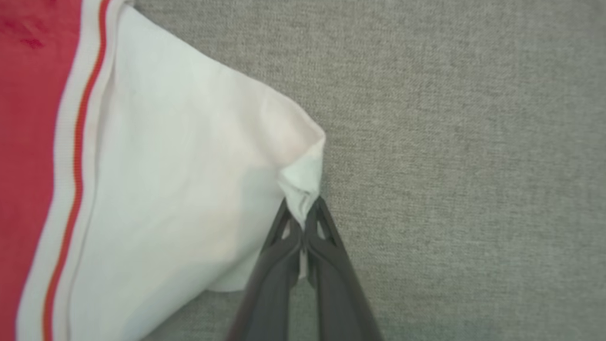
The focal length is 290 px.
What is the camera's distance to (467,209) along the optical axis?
0.397 feet

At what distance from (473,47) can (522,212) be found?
0.240ft

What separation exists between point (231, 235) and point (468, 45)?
0.416ft

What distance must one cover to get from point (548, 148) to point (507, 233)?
4.1 centimetres

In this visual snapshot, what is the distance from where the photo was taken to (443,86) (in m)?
0.123

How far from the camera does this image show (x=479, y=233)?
12.1cm

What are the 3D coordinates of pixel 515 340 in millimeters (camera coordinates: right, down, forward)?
(90, 72, 120)

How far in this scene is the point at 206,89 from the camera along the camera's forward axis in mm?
110

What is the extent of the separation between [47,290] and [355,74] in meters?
0.148

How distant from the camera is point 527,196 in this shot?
124 millimetres

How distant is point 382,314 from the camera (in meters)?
0.117

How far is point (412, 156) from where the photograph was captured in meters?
0.121

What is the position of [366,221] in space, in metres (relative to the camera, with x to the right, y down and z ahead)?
(0.026, 0.021, 0.118)

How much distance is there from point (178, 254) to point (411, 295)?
0.309 ft

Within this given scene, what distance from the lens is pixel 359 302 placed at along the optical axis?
6.2 centimetres

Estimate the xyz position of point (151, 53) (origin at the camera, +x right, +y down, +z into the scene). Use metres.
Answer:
(-0.059, -0.046, 0.110)

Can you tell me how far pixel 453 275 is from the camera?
0.119 metres

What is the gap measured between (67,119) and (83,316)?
7.6 cm
